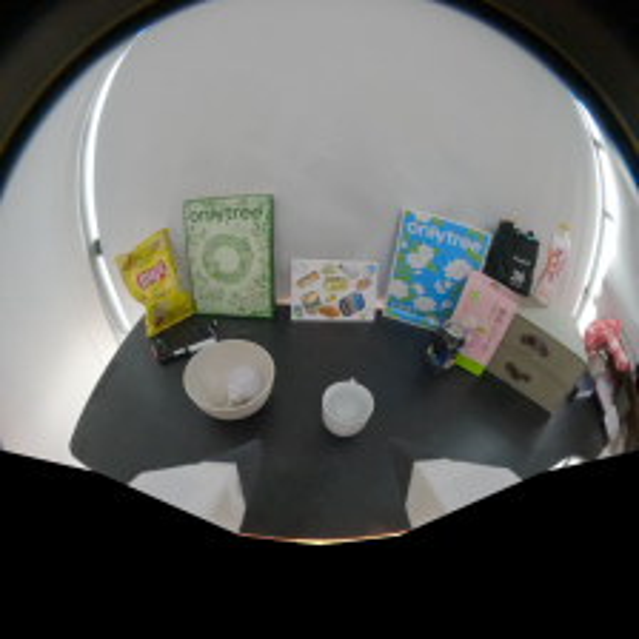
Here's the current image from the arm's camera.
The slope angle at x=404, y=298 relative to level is 89 degrees.
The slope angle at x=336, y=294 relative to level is 69 degrees.
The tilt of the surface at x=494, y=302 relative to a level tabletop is 77 degrees.
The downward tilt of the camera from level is 36 degrees.
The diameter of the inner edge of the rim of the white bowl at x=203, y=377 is 14.0 cm.
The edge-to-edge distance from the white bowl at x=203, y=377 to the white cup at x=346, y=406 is 7.9 cm.
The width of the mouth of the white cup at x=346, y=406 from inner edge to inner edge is 7.0 cm.
